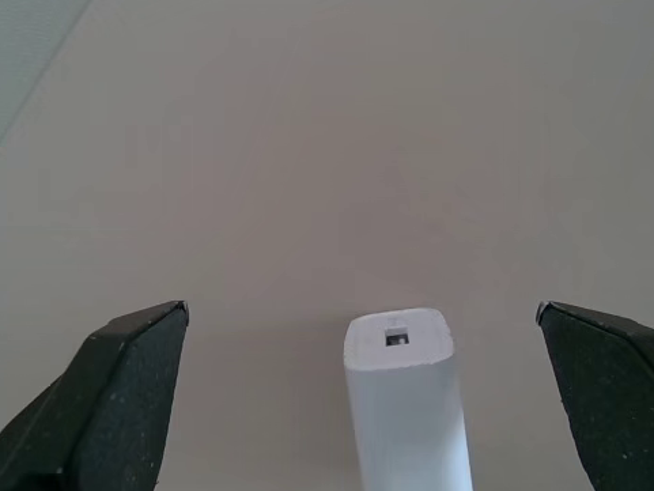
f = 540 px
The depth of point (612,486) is 3.1 inches.
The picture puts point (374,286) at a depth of 5.5 inches.
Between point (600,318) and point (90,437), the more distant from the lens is point (600,318).
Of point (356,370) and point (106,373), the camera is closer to point (106,373).
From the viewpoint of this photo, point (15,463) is 2.3 inches away.
